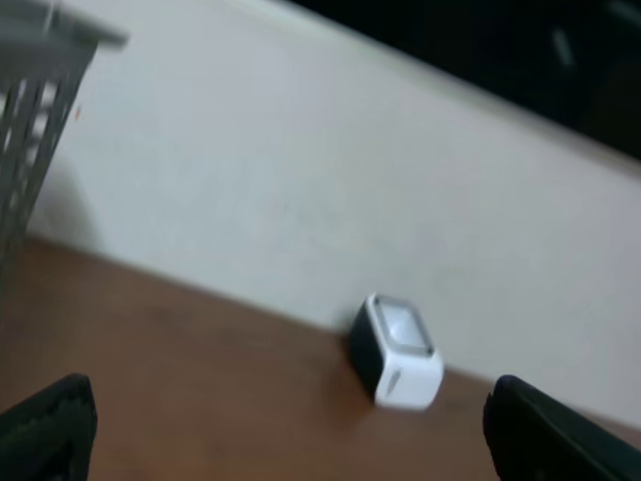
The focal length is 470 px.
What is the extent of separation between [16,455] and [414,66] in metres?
0.588

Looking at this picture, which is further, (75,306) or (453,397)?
(453,397)

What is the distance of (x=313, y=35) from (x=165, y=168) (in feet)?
0.767

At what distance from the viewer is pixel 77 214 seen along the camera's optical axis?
1.853ft

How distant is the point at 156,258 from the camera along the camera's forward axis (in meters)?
0.601

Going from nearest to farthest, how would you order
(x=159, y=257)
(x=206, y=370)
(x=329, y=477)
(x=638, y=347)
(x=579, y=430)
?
(x=579, y=430), (x=329, y=477), (x=206, y=370), (x=159, y=257), (x=638, y=347)

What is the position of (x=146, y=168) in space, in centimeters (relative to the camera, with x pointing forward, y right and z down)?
(55.8, -21.1, -8.7)

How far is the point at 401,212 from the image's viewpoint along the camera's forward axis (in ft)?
2.065

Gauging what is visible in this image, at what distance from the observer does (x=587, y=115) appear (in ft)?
2.145

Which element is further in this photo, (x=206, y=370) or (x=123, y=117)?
(x=123, y=117)

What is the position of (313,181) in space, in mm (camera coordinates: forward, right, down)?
(596, -9, -74)

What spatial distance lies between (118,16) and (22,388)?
38.7 cm

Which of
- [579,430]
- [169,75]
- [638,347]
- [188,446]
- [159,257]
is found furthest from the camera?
[638,347]

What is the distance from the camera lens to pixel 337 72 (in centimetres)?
55.3

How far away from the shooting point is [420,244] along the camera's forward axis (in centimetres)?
65.1

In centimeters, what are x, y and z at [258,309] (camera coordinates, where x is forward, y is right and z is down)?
(64.1, -8.5, 9.4)

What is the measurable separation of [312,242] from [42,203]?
34.0cm

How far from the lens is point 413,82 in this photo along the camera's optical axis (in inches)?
22.50

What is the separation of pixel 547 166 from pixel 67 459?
0.664 metres

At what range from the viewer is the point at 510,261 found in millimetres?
683

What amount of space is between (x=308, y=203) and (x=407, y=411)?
0.277m

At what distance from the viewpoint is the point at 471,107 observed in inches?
23.34

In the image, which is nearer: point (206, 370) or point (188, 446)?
point (188, 446)
